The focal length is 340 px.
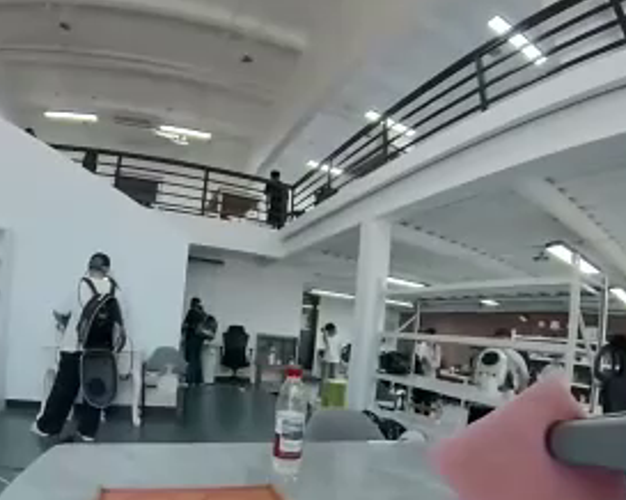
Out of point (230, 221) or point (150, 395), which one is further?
point (230, 221)

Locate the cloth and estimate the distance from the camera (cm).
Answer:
(521, 478), 18.0 cm

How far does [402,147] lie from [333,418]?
378.1 cm

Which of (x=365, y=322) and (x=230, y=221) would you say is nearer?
(x=365, y=322)

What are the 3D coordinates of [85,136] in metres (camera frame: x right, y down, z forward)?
(-4.821, -2.813, 6.963)

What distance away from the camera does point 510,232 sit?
4.532 metres

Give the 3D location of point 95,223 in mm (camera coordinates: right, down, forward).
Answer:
(-2227, -390, 3296)

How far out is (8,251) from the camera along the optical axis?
2.726 metres

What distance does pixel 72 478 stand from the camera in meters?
0.426

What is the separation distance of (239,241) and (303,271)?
1648mm

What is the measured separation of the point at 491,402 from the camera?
2.381 meters

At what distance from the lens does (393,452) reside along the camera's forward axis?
826 millimetres

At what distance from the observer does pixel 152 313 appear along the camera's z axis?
3.449m

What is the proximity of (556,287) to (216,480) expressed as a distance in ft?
8.534

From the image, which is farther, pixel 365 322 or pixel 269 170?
pixel 269 170

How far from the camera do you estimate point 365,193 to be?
3941mm

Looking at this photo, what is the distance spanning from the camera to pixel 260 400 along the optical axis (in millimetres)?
4732

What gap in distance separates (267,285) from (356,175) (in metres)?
2.592
